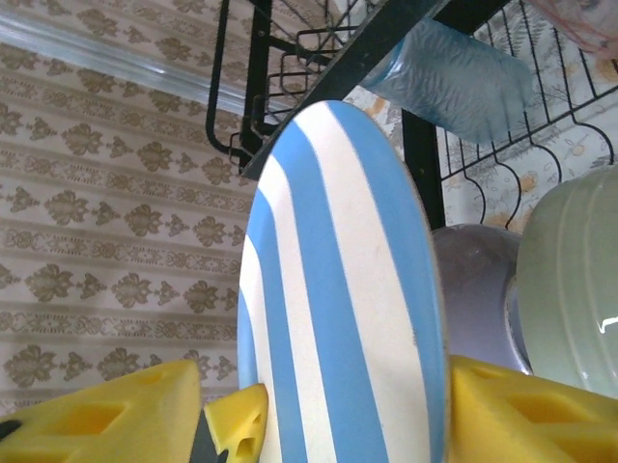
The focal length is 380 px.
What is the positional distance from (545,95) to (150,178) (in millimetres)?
705

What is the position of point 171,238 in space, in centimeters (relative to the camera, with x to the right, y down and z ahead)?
(-29.1, 1.5, 78.0)

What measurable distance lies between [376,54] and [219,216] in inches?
28.16

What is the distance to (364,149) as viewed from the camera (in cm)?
12.1

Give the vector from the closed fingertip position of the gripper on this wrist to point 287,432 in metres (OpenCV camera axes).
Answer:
(-0.013, 0.058, 0.081)

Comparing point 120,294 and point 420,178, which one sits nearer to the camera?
point 420,178

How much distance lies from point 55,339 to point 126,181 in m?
0.316

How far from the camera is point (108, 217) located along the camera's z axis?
0.732m

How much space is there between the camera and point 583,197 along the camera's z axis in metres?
0.160

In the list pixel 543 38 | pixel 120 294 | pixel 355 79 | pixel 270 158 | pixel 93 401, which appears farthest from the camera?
pixel 120 294

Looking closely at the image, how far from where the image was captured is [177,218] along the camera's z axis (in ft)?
2.602

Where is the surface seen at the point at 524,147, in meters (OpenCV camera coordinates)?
(0.200, -0.079, 0.351)

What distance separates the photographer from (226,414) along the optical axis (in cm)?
21.1

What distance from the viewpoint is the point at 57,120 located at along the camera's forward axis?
72.1cm

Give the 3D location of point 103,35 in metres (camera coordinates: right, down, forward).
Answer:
(-0.406, -0.383, 0.728)

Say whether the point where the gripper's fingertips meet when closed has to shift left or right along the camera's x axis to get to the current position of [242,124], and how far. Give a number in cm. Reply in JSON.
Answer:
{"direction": "left", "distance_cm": 5.4}

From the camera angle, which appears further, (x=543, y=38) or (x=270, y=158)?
(x=543, y=38)

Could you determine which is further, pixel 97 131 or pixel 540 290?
pixel 97 131

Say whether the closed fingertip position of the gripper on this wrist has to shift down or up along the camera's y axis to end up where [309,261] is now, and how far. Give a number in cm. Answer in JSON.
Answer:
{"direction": "up", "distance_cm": 2.2}

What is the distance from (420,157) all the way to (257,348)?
267mm

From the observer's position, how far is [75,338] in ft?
2.193

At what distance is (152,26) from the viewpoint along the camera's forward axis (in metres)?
0.706

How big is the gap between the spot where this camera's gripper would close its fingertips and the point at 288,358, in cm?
9.4

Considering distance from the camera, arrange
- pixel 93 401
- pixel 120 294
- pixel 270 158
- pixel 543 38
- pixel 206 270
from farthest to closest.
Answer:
pixel 206 270, pixel 120 294, pixel 543 38, pixel 270 158, pixel 93 401

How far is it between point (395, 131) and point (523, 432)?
51.6 centimetres

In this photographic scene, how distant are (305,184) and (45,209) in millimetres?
705

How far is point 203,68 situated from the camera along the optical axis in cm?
81.5
